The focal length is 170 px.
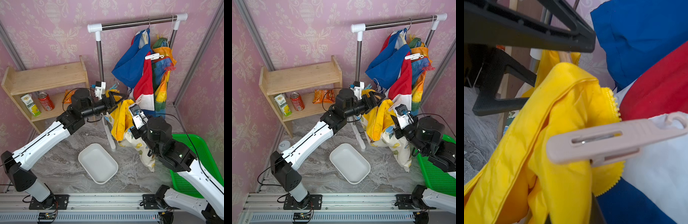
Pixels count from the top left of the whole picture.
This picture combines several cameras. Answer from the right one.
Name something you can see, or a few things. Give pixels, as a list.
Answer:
- beige clothespin (617, 140)

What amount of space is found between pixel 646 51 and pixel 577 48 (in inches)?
6.36

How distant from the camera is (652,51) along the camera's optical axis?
0.724 ft

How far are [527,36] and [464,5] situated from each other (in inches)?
1.06

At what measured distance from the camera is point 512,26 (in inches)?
2.92

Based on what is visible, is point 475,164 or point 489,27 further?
point 475,164

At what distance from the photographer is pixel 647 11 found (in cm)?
22.5

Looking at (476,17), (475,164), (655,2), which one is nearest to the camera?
(476,17)

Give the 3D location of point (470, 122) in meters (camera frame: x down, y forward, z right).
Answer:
(0.033, 0.571, -0.362)

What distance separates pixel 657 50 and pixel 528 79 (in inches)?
6.51

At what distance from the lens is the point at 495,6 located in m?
0.069

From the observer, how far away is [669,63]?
16.6 centimetres

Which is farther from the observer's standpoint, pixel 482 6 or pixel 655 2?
pixel 655 2

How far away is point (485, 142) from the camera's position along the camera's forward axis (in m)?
0.546

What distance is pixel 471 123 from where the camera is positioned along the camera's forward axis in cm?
57.1

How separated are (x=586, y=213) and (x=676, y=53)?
163 mm

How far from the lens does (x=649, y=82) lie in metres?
0.173

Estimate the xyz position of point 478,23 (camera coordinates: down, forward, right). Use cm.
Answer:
(-3.5, 6.9, -4.1)
